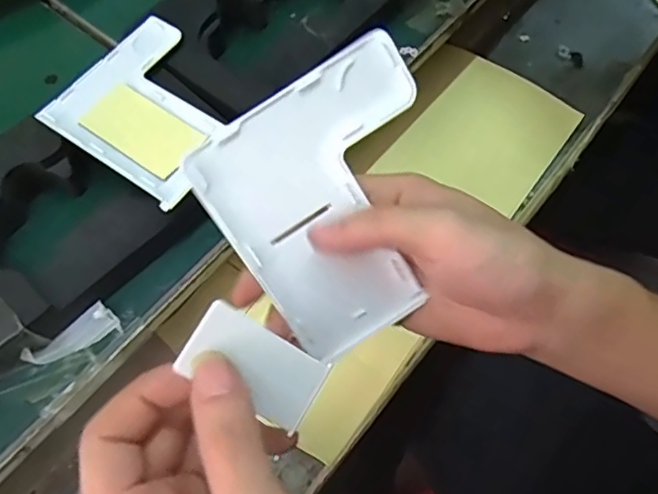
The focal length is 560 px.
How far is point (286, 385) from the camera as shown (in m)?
0.226

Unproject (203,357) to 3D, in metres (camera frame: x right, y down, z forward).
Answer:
(-0.046, 0.040, 0.205)

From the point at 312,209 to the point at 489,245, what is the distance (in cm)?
8.5

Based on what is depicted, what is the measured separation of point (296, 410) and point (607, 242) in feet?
1.972

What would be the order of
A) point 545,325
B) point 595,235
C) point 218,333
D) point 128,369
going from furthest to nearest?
1. point 595,235
2. point 128,369
3. point 545,325
4. point 218,333

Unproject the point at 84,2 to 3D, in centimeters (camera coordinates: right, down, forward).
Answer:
(-21.1, -21.1, 48.5)

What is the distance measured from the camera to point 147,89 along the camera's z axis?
0.381 metres

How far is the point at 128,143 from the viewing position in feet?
1.191

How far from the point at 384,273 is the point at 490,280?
2.23 inches

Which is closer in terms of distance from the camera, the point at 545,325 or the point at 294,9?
the point at 545,325

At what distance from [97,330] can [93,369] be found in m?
0.023

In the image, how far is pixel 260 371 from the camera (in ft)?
0.724

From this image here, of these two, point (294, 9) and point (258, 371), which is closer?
point (258, 371)

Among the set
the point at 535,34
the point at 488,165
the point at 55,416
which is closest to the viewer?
the point at 55,416

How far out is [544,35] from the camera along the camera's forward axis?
61.9 cm

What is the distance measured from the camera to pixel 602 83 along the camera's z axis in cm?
57.2

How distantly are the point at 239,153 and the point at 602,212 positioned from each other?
1.842 ft

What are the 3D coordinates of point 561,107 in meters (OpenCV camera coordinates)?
(0.228, -0.136, 0.550)

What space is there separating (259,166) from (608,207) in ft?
1.793

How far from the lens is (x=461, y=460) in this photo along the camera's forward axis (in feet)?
1.621

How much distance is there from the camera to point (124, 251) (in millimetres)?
341

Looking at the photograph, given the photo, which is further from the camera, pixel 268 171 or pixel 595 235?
pixel 595 235

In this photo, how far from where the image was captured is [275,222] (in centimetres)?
27.0
